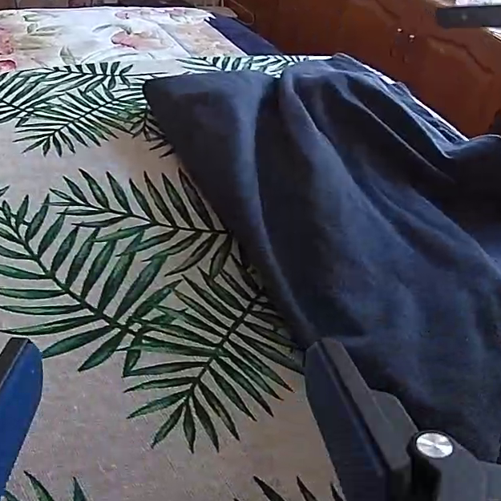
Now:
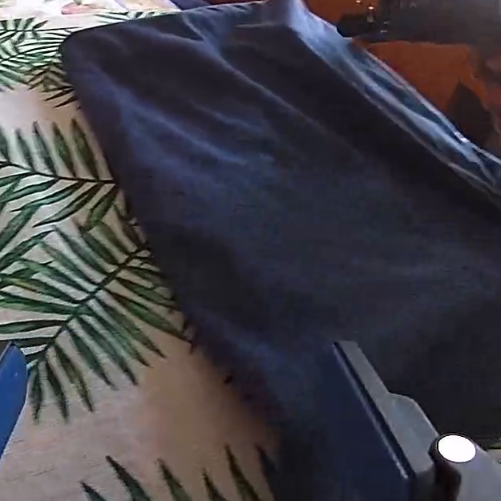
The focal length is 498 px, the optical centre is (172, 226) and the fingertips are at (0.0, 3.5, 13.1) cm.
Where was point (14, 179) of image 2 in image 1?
[138, 230]
